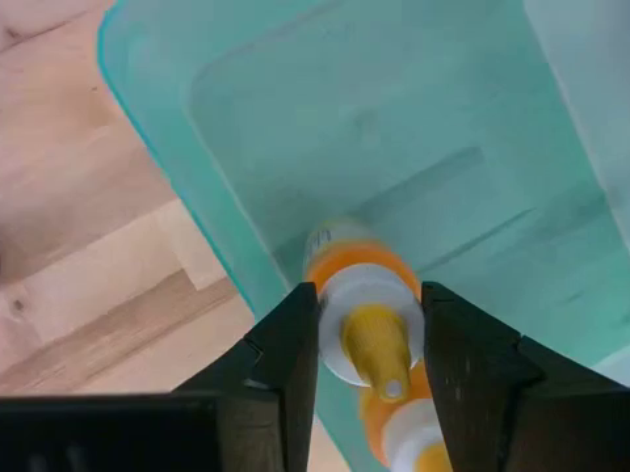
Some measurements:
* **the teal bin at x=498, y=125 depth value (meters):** 0.212
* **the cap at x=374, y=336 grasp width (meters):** 0.014
